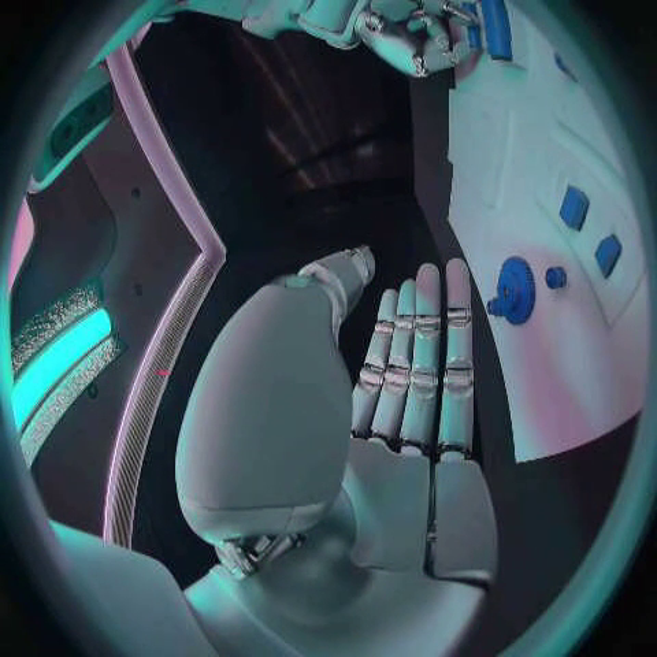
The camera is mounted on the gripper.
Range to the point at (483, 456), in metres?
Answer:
0.242
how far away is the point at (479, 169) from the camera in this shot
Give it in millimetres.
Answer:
172
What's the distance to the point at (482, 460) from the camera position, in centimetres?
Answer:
24.3
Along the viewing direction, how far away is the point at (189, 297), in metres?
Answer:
1.295
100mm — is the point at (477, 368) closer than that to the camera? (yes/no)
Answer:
No.
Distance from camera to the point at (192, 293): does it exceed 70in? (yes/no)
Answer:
No.
